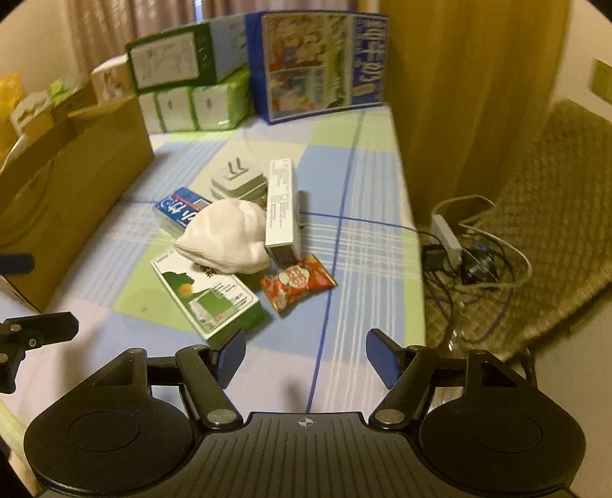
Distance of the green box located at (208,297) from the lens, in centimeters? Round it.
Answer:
That's 23 cm.
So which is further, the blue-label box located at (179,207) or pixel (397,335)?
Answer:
Probably the blue-label box located at (179,207).
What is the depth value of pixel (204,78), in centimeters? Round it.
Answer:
It's roughly 42 cm from the lens.
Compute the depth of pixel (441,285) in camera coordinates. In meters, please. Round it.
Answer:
About 0.66 m.
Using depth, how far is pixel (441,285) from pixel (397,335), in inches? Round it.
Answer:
They're about 19 in apart.
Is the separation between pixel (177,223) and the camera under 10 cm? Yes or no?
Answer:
no
